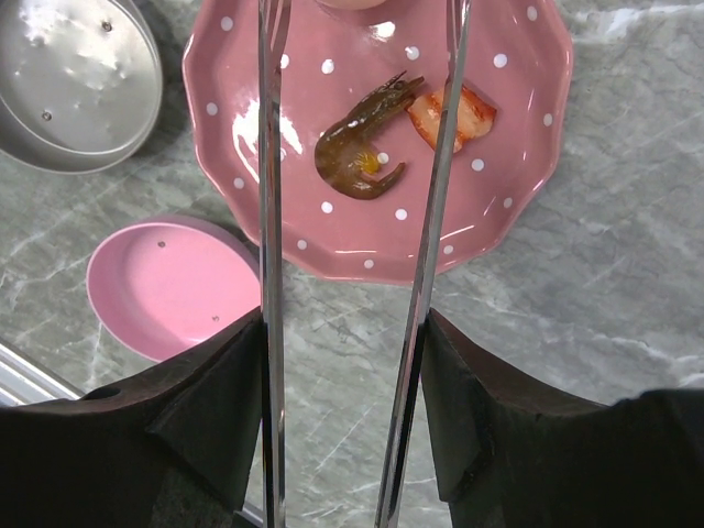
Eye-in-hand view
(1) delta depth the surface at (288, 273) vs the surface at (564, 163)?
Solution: 5.3 cm behind.
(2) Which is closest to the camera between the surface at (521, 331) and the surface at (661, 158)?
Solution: The surface at (661, 158), it seems.
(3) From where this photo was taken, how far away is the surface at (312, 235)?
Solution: Somewhere near 26.4 cm.
